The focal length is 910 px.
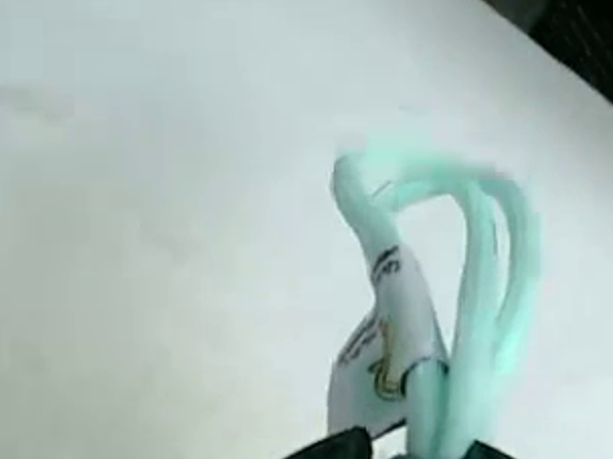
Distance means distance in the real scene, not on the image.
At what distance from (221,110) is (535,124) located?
6.41 inches

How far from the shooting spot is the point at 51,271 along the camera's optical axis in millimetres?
412

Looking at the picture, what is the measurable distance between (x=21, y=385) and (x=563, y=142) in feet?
0.95

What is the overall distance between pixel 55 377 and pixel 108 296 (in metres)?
0.04

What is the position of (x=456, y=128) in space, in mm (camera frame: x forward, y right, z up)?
(475, 78, 53)

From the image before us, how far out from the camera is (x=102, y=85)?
46.1 cm

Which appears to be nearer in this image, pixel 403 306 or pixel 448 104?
pixel 403 306

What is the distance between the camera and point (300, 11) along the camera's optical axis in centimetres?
49.9

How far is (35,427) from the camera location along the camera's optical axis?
0.38m

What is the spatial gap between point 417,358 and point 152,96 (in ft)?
1.12

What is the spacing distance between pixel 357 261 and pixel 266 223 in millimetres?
46

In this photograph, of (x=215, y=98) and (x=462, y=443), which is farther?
(x=215, y=98)

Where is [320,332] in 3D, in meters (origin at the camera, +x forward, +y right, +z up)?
(0.410, 0.006, -0.046)

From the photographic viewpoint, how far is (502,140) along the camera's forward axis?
18.68 inches

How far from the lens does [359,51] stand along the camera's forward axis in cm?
49.1

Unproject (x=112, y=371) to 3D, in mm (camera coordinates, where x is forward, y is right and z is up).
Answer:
(393, -80, -59)

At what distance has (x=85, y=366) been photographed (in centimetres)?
39.3

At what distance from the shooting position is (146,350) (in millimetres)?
398

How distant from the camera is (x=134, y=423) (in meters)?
0.38

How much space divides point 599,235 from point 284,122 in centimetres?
16.9

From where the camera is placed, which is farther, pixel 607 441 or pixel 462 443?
pixel 607 441
